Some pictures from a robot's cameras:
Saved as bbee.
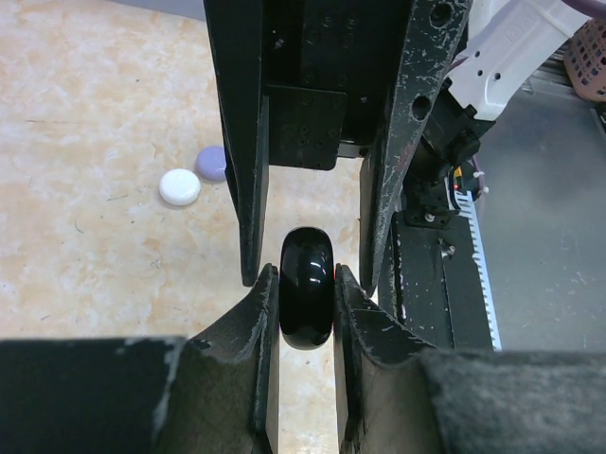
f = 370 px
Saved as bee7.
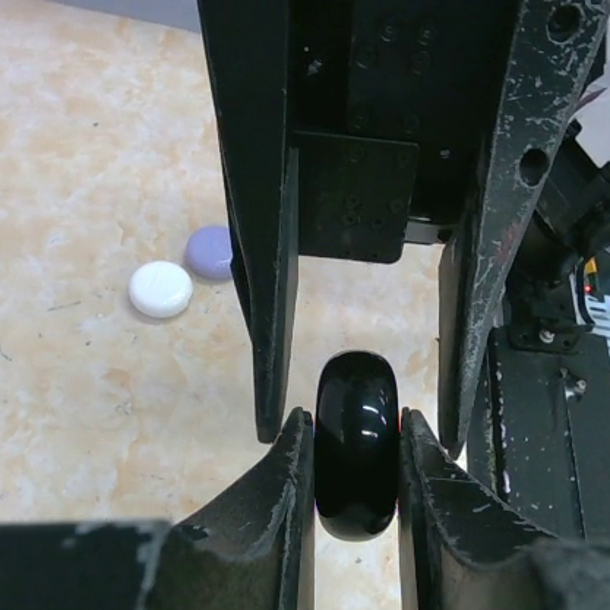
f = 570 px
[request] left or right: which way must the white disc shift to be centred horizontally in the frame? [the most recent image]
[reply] right
